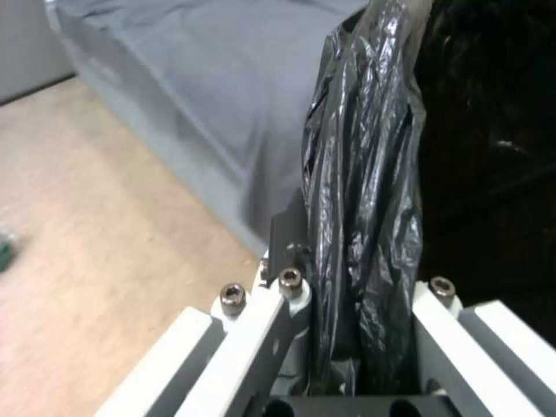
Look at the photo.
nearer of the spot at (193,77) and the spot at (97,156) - the spot at (193,77)
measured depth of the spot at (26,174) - 900 millimeters
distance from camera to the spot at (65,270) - 637 millimeters
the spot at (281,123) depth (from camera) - 399 millimeters
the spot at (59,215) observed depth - 757 millimeters
